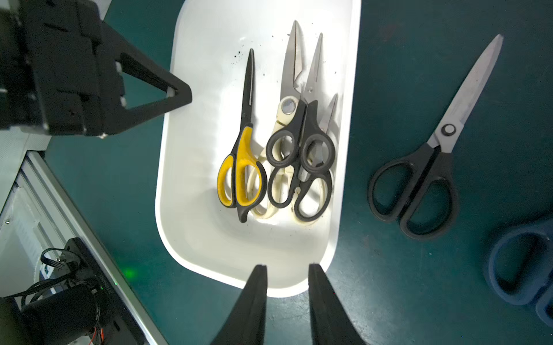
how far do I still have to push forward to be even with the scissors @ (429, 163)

9.1 cm

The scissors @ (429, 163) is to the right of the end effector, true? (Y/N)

Y

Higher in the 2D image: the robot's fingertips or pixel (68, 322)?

the robot's fingertips

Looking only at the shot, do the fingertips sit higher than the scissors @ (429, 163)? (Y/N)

N

